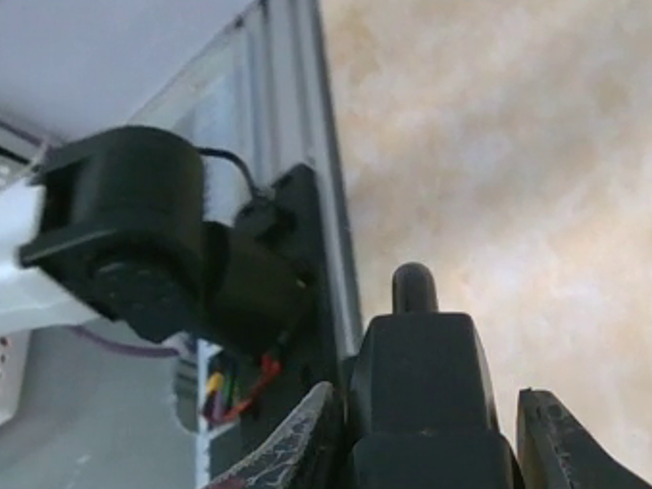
What depth does the camera see the surface at <174, 416> at? 53.6 cm
need distance the surface at <245, 201> to the surface at <220, 76> 15.5 cm
How far does the surface at <245, 201> lie from the point of view of this shot? 57.7 cm
I want the one farther from the camera, the surface at <522, 151> or the surface at <220, 76>. The surface at <220, 76>
I'd like to know the distance between the surface at <314, 270> and the surface at <20, 220>. 15.3 cm
distance camera the surface at <20, 220> 41.5 cm
Find the distance between the surface at <314, 270> and the camera. 48.4 cm
